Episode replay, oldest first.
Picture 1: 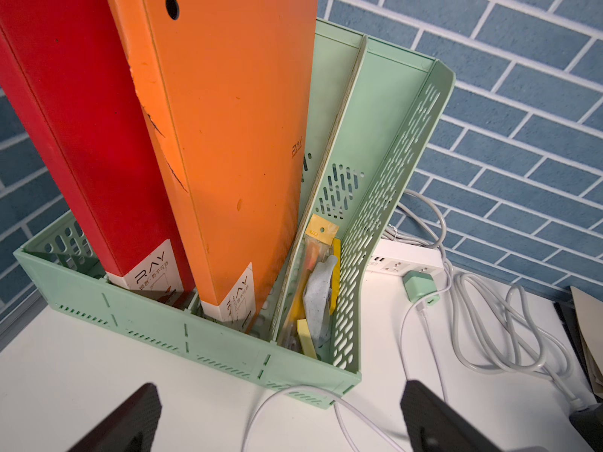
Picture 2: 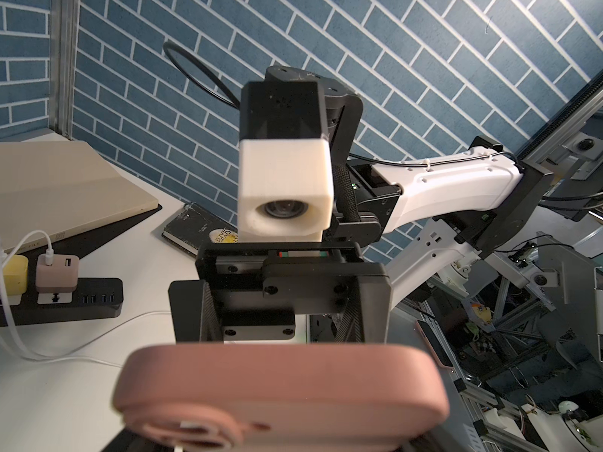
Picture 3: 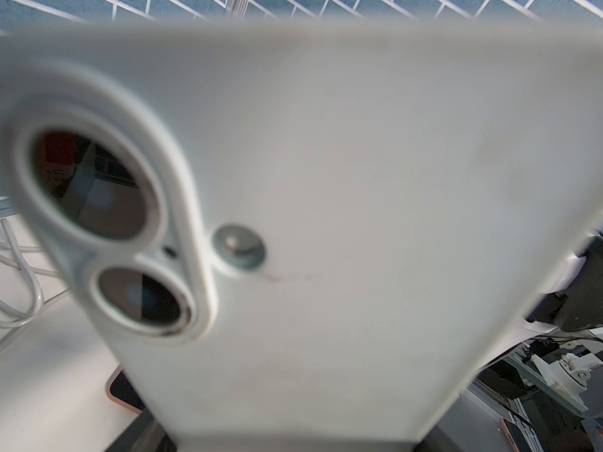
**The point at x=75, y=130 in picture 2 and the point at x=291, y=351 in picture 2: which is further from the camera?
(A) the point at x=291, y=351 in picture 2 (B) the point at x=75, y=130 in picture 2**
(B) the point at x=75, y=130 in picture 2

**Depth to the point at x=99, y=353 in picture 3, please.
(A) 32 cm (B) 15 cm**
(A) 32 cm

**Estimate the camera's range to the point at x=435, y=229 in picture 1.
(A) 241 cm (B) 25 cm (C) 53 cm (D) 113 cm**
(C) 53 cm

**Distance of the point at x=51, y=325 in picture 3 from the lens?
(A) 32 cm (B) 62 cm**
(A) 32 cm

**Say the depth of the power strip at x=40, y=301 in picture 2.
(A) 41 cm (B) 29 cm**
(B) 29 cm

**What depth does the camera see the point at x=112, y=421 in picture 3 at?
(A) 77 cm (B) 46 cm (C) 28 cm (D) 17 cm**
(C) 28 cm

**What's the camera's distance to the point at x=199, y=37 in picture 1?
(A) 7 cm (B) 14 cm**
(B) 14 cm

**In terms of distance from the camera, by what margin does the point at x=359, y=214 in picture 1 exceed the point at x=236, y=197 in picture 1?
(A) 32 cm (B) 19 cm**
(B) 19 cm

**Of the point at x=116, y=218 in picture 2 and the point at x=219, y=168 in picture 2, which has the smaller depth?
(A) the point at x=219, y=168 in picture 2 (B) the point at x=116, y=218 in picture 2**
(B) the point at x=116, y=218 in picture 2

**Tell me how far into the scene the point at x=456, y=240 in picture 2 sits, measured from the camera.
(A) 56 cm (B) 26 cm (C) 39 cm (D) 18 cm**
(C) 39 cm

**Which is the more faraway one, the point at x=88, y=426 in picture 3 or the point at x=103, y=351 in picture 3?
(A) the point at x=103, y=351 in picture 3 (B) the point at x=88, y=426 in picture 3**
(A) the point at x=103, y=351 in picture 3

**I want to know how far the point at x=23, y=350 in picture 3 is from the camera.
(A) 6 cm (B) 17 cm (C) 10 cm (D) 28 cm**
(D) 28 cm

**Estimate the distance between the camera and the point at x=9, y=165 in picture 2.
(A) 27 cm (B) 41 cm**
(B) 41 cm

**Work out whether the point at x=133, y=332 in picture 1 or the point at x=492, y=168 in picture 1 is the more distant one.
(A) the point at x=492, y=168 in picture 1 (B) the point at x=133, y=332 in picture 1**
(A) the point at x=492, y=168 in picture 1

